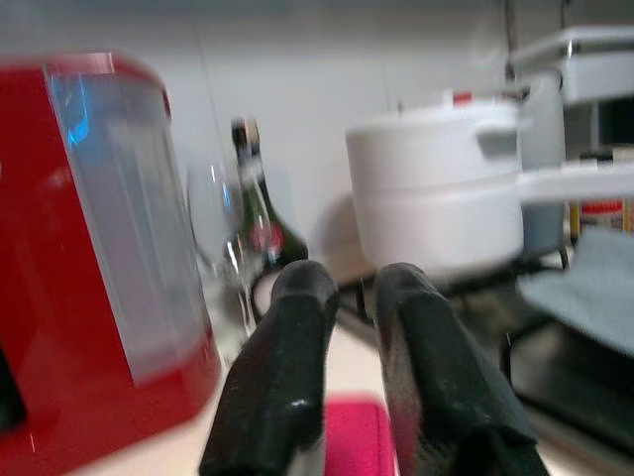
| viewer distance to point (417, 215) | 40.6 cm |
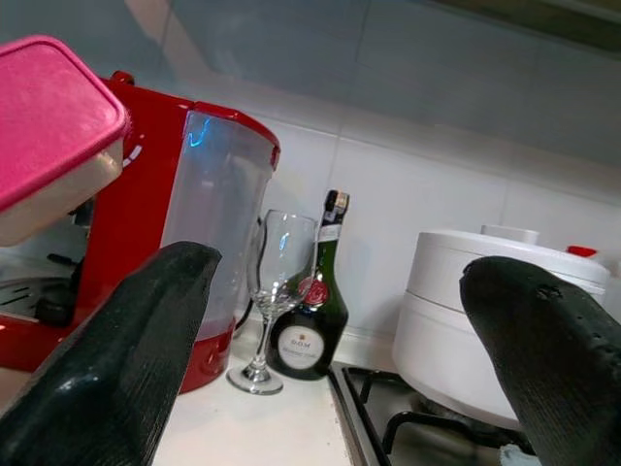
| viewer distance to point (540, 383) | 7.3 cm |
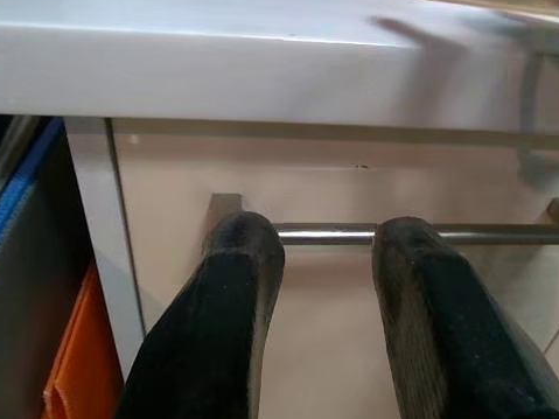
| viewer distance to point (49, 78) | 17.8 cm |
